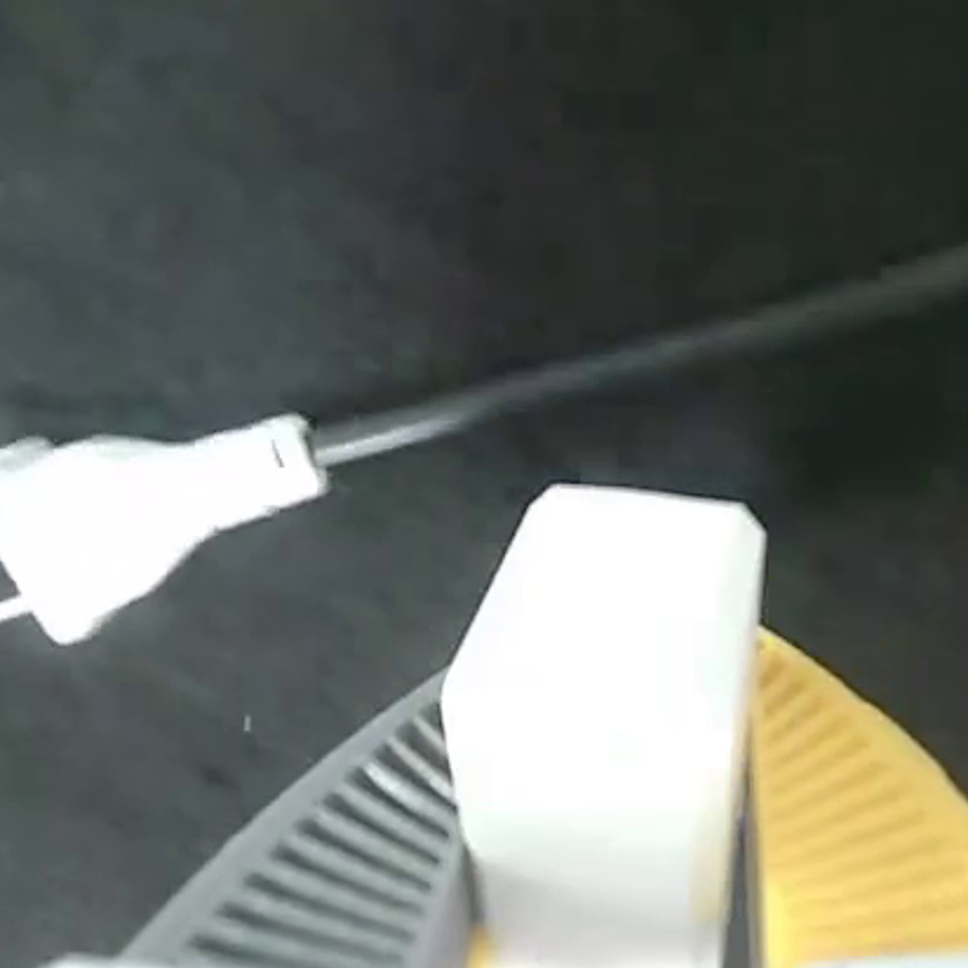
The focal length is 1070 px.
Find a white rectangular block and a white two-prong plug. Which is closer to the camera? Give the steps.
White rectangular block: pixel (605, 764), depth ≈ 8.7 cm
White two-prong plug: pixel (111, 520), depth ≈ 13.9 cm
Compare the depths: 8.7 < 13.9
Answer: white rectangular block
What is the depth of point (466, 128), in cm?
12.6
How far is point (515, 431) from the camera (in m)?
0.141
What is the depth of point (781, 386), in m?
0.137
